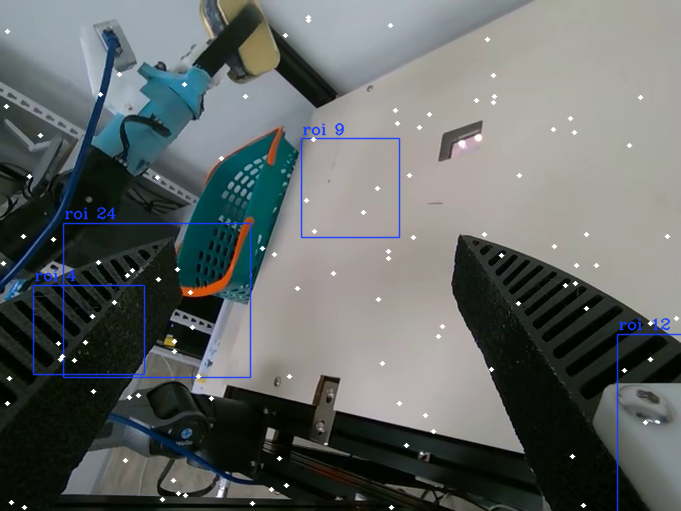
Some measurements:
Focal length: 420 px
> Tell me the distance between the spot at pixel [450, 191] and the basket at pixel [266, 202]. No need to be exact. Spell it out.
Forty centimetres.
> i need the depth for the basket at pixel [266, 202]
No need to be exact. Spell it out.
Eighty-two centimetres.
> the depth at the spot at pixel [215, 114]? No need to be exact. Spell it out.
One hundred twelve centimetres.
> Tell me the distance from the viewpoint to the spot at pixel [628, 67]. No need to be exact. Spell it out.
Forty-five centimetres.
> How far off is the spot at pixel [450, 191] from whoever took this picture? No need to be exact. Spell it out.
Fifty-five centimetres.
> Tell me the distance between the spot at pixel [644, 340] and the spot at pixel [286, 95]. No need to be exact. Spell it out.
One hundred one centimetres.
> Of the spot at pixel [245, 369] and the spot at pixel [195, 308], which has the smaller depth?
The spot at pixel [245, 369].
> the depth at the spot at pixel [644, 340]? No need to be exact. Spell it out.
Seven centimetres.
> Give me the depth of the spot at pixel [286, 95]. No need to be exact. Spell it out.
Ninety-nine centimetres.
